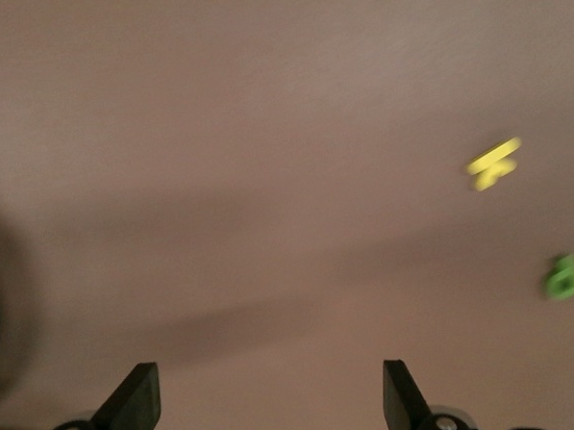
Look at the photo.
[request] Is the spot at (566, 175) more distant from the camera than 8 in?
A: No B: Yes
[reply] B
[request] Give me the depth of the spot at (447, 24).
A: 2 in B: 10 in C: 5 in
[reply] B
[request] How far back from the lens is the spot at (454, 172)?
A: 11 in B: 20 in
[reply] A
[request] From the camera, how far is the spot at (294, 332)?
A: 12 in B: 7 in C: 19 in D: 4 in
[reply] A
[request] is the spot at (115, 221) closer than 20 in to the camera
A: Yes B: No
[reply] A
